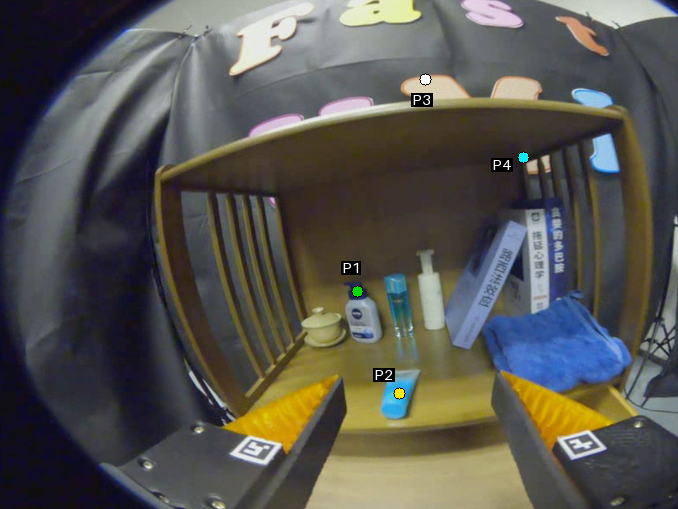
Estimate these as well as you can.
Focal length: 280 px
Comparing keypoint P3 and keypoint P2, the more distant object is keypoint P3.
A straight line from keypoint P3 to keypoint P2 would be 70.3 cm long.
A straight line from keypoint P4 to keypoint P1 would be 42.0 cm long.
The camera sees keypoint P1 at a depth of 51.5 cm.
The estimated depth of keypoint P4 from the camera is 39.9 cm.
